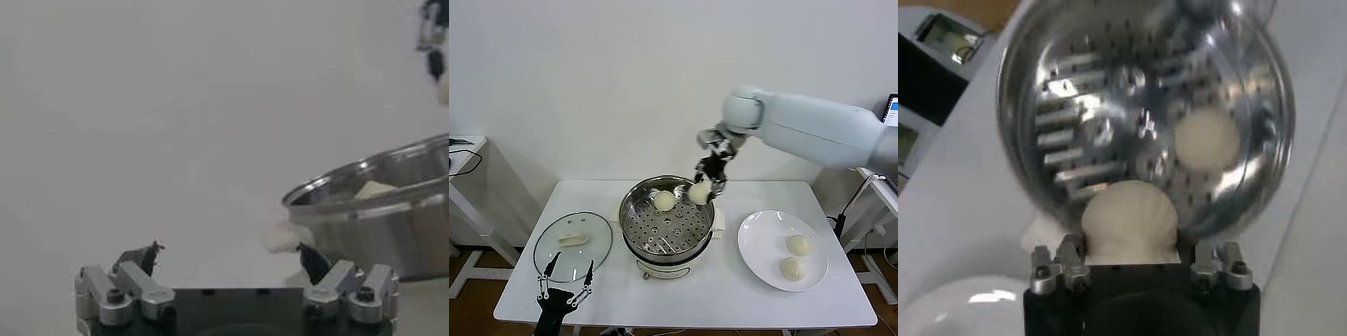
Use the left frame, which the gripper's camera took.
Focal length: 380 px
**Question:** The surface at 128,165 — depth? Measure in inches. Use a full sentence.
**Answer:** Looking through the camera, the surface at 128,165 is about 25.8 in away.

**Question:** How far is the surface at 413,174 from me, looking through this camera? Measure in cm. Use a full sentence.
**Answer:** The estimated depth of the surface at 413,174 from the camera is 50.2 cm.

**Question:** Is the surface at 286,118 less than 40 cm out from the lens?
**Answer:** no

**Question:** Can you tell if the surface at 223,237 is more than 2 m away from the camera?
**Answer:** no

